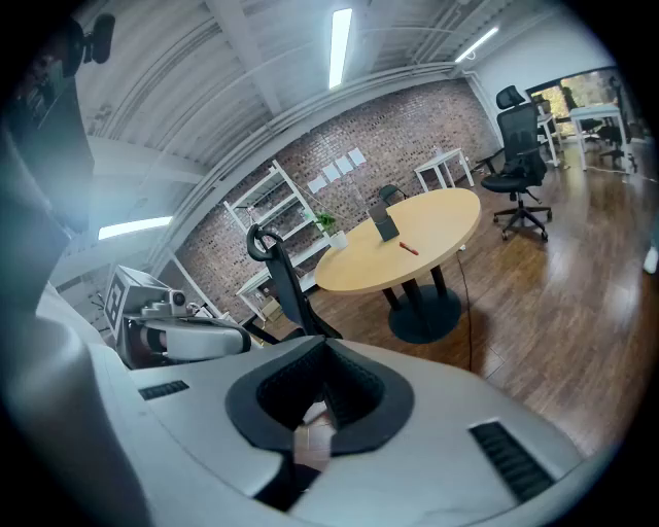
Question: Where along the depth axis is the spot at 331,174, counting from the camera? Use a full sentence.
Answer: The spot at 331,174 lies at roughly 2.468 m from the camera.

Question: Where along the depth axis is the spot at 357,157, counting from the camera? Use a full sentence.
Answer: The spot at 357,157 lies at roughly 2.395 m from the camera.

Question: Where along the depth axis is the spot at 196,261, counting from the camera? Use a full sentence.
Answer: The spot at 196,261 lies at roughly 2.837 m from the camera.

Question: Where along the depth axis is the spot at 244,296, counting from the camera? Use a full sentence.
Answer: The spot at 244,296 lies at roughly 2.539 m from the camera.

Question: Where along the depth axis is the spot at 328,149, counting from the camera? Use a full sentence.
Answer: The spot at 328,149 lies at roughly 2.341 m from the camera.

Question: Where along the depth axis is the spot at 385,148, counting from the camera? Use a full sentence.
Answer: The spot at 385,148 lies at roughly 2.353 m from the camera.

